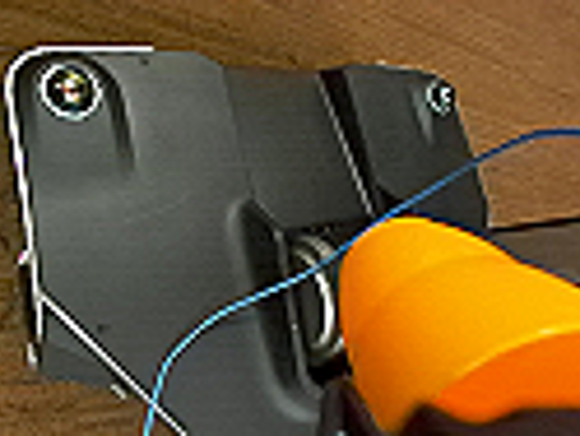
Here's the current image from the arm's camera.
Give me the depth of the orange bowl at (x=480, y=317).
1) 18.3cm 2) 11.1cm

2)

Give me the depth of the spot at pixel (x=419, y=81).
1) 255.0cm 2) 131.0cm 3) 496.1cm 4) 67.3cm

4)

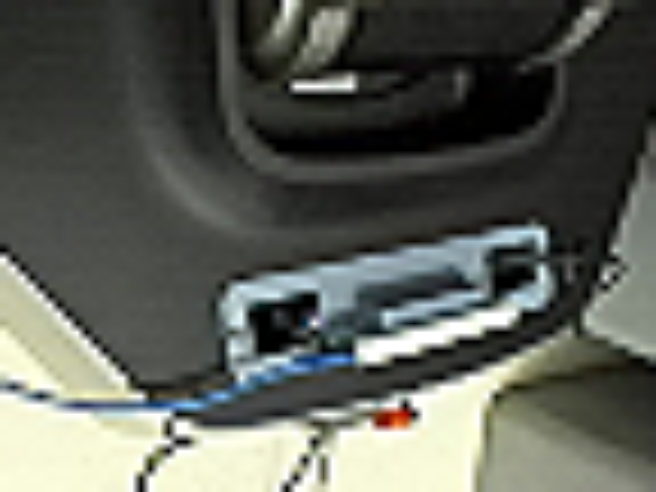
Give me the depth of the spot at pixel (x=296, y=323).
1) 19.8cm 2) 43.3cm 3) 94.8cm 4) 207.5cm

2)

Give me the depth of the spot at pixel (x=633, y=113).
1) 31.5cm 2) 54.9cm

2)

